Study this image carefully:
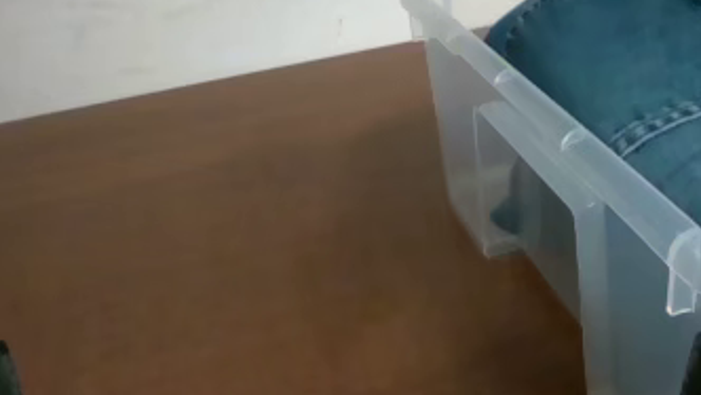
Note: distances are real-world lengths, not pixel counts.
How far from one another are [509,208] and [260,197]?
0.172 meters

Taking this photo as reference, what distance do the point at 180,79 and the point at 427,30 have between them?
1.107ft

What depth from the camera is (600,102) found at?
0.932 ft

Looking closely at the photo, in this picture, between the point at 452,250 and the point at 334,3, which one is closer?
the point at 452,250

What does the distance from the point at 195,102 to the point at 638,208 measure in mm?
457

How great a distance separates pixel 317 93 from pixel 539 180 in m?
0.300

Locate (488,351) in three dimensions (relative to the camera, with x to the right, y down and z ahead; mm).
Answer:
(65, 71, 328)

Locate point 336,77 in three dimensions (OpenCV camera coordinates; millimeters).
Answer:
(-12, -106, 595)

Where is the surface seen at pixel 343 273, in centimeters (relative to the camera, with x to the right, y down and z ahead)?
(-0.4, 4.1, 38.4)

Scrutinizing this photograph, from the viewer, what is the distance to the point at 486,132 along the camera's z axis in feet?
1.075

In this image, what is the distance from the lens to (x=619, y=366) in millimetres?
263

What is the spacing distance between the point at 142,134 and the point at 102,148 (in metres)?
0.032

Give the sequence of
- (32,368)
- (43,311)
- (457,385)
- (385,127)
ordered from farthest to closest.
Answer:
1. (385,127)
2. (43,311)
3. (32,368)
4. (457,385)

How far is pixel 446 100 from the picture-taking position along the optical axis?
1.168 feet

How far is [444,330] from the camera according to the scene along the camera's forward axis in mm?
342

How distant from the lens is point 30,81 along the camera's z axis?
0.581 meters

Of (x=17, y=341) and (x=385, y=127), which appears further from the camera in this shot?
(x=385, y=127)

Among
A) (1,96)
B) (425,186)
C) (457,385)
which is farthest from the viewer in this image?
(1,96)

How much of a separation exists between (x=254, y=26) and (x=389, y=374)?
14.88 inches

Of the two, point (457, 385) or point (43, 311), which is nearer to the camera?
point (457, 385)

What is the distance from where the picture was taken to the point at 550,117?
0.232 metres

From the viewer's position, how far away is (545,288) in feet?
1.172

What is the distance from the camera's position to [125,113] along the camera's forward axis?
583 mm
